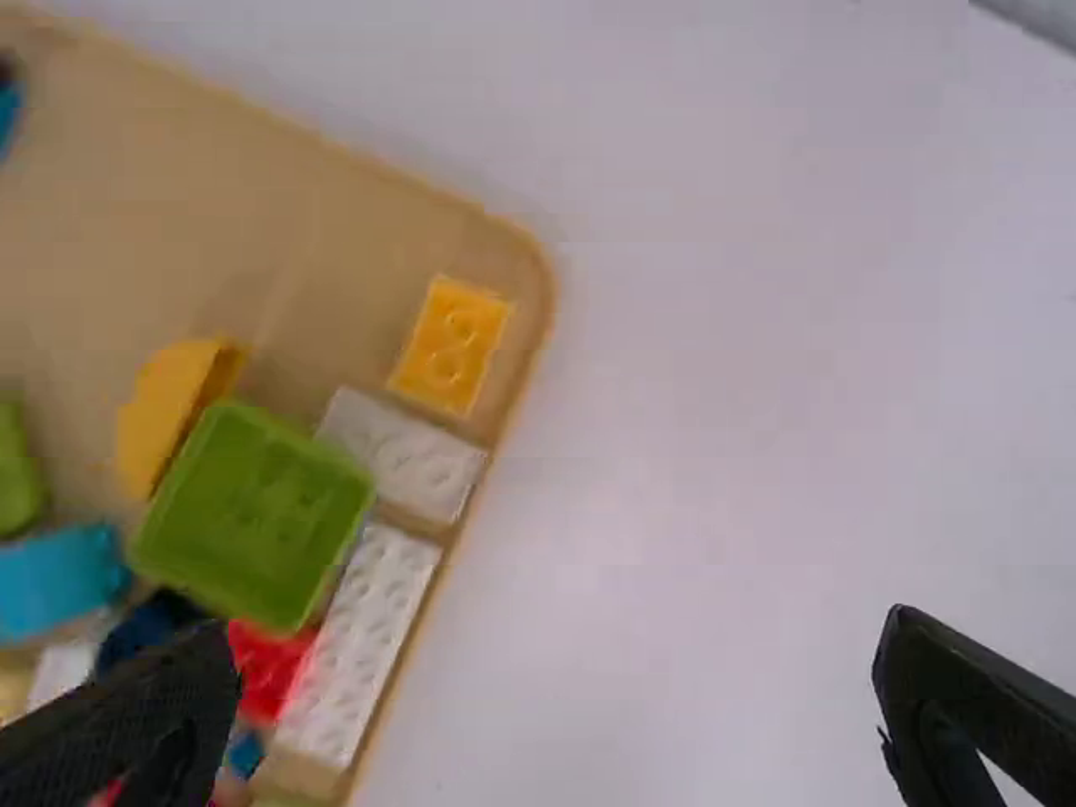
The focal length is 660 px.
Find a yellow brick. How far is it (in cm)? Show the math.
Position in the image: (449, 345)
Endpoints: (425, 406), (475, 287)
Size in the image = √((475 − 425)² + (406 − 287)²) = 129 px
Real size ≈ 5.0 cm
Depth = focal length × real size ÷ size in the image = 660 × 5.0 ÷ 129 = 25.6 cm
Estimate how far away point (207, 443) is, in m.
0.232
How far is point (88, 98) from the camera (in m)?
0.262
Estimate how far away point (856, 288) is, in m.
0.294
